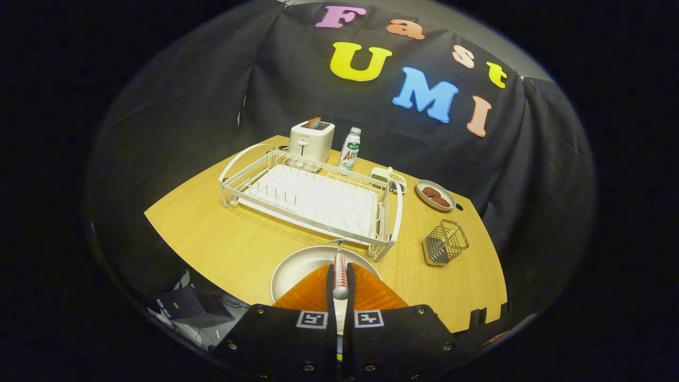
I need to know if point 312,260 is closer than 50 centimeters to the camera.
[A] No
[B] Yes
[B] Yes
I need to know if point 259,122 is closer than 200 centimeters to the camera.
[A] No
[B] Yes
[B] Yes
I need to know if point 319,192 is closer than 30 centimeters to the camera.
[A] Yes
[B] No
[B] No
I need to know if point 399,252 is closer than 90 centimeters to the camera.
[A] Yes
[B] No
[A] Yes
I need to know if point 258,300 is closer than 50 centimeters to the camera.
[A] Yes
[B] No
[A] Yes
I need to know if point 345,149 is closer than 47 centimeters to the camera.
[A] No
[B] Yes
[A] No
